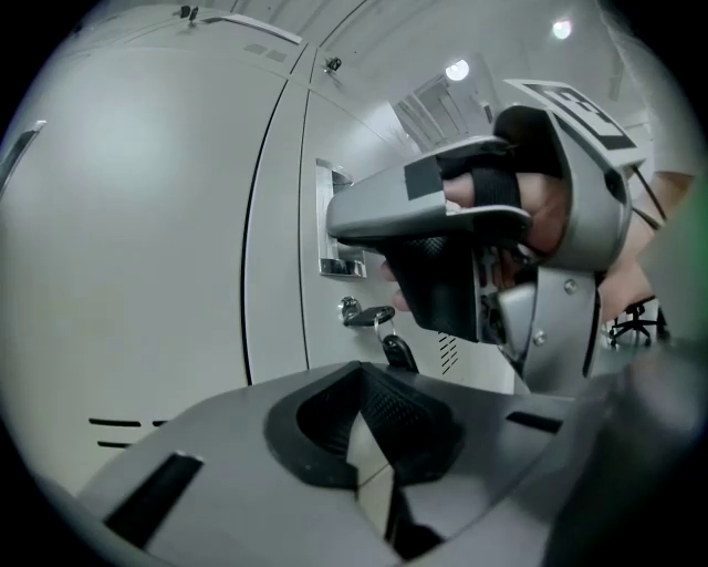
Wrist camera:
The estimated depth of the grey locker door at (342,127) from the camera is 16 centimeters.
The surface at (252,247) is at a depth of 8 centimeters.
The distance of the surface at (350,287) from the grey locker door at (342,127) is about 20 centimeters.
